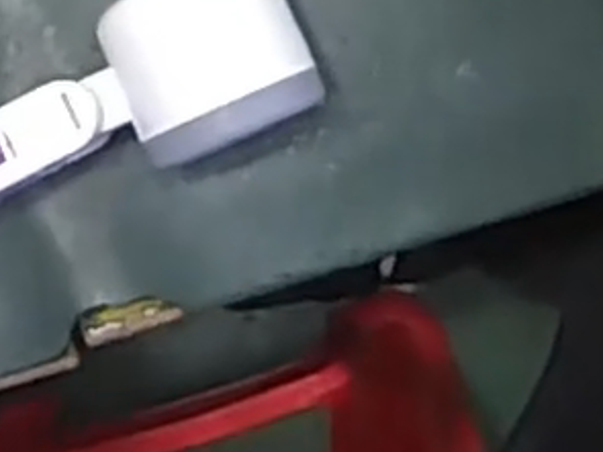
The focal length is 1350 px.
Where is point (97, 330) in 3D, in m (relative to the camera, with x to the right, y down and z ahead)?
(-0.070, 0.036, 0.461)

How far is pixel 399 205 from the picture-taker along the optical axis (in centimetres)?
46.1

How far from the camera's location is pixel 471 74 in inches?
17.90

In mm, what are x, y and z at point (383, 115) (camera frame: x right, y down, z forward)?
(27, -37, 458)

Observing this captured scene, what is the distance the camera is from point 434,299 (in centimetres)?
125.2

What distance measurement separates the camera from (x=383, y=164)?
1.508 ft

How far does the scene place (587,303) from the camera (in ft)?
2.056

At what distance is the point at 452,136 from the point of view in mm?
457

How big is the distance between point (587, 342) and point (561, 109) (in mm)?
193

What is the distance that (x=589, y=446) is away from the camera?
61.0 centimetres

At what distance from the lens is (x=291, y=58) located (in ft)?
1.354

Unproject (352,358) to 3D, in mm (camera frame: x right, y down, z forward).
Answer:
(39, 105, 1111)

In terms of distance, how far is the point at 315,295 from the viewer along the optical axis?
1.214 metres
